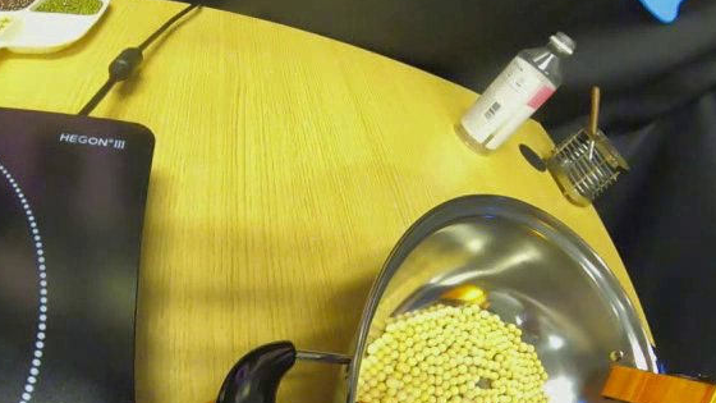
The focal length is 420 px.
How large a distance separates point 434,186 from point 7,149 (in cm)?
32.7

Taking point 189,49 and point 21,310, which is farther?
point 189,49

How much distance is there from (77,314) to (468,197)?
0.191 m

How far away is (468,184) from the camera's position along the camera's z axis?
405 millimetres

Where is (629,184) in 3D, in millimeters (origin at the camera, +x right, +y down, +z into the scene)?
(655, -59, 825)

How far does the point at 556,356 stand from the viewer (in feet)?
0.823

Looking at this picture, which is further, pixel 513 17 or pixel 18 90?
pixel 513 17

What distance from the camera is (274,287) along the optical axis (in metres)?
0.221

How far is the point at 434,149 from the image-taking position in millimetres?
416

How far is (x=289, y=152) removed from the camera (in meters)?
0.301

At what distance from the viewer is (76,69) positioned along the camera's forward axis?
0.814 feet

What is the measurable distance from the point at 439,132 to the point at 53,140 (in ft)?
1.243

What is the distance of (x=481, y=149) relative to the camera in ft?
1.502

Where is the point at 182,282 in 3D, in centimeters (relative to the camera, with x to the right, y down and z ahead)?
(-9.1, 4.7, 19.4)

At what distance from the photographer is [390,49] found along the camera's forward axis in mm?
516

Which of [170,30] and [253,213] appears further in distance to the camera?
[170,30]

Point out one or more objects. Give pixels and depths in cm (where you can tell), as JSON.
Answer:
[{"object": "pot", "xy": [509, 329], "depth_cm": 25.4}, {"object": "wire basket", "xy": [586, 163]}, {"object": "small bottle", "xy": [515, 101], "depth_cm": 40.5}, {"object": "wooden bench", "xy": [253, 189], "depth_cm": 26.0}]

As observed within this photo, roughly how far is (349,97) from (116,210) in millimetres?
293
